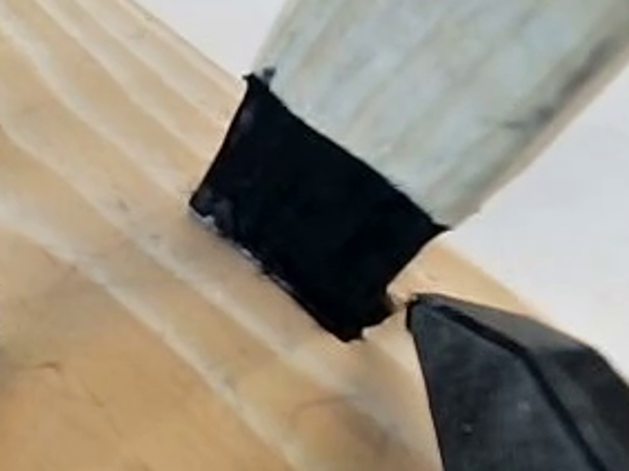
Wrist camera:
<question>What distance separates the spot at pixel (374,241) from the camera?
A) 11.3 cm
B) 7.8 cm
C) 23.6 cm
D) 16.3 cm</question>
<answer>A</answer>
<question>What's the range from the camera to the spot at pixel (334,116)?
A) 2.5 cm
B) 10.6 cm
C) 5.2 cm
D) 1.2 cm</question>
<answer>B</answer>
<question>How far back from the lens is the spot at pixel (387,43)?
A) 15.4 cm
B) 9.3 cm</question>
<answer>B</answer>
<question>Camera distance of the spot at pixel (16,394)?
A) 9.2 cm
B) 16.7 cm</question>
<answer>A</answer>
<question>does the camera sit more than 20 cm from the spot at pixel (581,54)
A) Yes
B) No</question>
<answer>B</answer>
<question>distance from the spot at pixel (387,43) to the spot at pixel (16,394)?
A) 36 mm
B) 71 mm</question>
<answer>B</answer>
